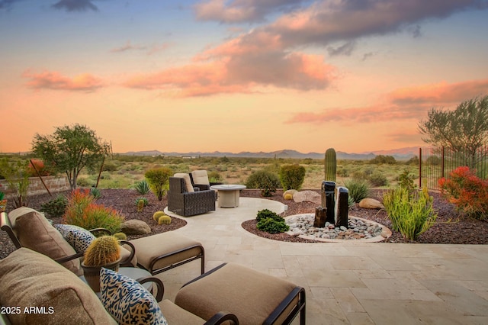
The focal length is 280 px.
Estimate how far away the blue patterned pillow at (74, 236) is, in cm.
265.4
